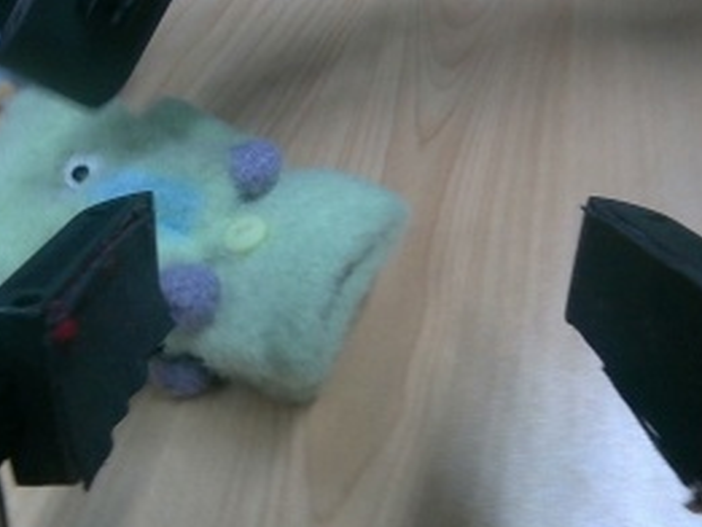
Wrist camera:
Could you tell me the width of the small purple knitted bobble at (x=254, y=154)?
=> The small purple knitted bobble at (x=254, y=154) is approximately 13 mm in width.
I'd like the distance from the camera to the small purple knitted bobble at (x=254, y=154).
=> Along the camera's viewing axis, the small purple knitted bobble at (x=254, y=154) is 146 mm out.
